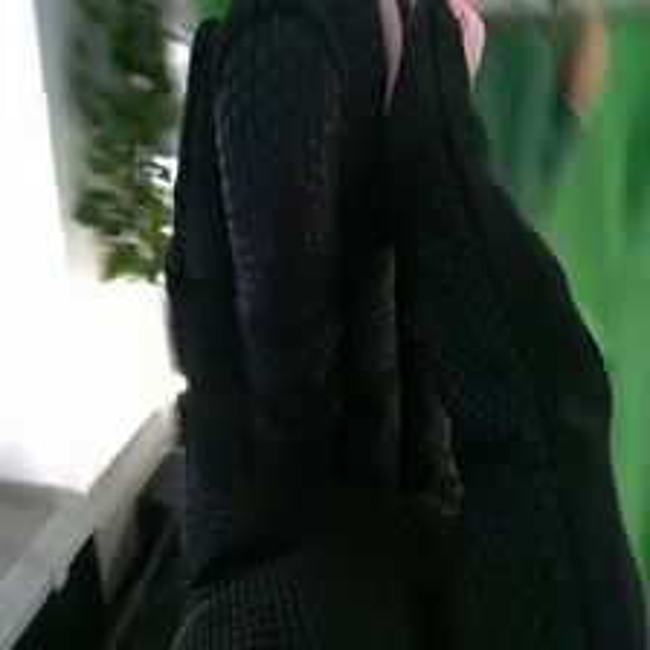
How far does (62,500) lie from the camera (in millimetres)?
2434

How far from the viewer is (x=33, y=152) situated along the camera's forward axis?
210.6cm

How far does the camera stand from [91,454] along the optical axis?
2451 mm

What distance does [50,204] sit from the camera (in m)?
2.17

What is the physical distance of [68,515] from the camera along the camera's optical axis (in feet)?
7.90

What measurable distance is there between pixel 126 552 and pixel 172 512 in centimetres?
38.2

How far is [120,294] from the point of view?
249.8 centimetres

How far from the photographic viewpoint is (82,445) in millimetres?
2426

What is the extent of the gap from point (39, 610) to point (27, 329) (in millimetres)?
1067

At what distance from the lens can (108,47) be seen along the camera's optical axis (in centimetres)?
212.5

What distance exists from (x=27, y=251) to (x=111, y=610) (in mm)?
1590

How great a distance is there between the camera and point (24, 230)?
2152 mm

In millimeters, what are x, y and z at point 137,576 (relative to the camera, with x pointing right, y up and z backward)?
(-1517, -1135, -2591)

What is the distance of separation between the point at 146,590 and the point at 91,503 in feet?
1.84

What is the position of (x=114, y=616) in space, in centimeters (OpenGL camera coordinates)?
(-160.2, -124.0, -243.6)

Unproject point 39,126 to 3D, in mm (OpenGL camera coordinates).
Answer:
(-1862, 713, -2096)

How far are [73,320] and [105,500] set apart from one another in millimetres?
802
